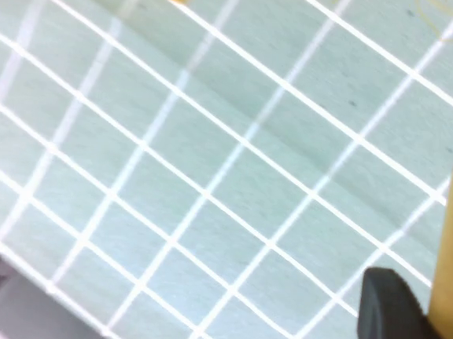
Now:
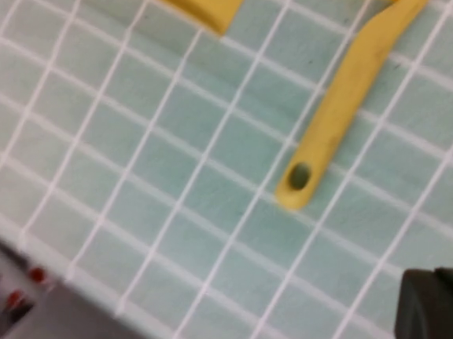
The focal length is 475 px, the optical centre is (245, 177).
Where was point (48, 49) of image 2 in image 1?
[16, 27]
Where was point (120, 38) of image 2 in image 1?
[105, 26]
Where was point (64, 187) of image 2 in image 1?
[41, 198]
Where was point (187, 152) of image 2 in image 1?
[184, 184]
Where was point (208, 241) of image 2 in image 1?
[202, 285]
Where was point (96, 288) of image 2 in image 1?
[78, 308]
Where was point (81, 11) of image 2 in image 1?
out of view
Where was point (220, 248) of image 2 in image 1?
[215, 294]
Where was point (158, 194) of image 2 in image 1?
[148, 224]
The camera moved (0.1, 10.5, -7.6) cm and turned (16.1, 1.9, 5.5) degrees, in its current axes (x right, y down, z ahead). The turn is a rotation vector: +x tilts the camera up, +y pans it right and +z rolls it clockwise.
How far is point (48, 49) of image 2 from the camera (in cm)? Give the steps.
In image 1: (16, 27)
Lens distortion: small
Corrected for the turn = (16, 27) rotated by (-16.1, -1.9, -5.5) degrees = (-1, 186)
Shift in y = 186 - 49 = 137 px
Pixels from centre = 186 - 177 = 9 px
Depth = (focal length · move down - pixels from centre · move ahead) / shift = (475 · 10.5 - 9 · (-7.6)) / 137 = (4987.5 - (-68.4)) / 137 = 5055.9 / 137 = 36.9 cm
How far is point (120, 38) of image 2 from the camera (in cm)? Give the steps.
In image 1: (105, 26)
Lens distortion: small
Corrected for the turn = (105, 26) rotated by (-16.1, -1.9, -5.5) degrees = (87, 177)
Shift in y = 177 - 38 = 139 px
Pixels from centre = 177 - 177 = 0 px
Depth = (focal length · move down - pixels from centre · move ahead) / shift = (475 · 10.5 - 0 · (-7.6)) / 139 = (4987.5 - 0) / 139 = 4987.5 / 139 = 35.9 cm
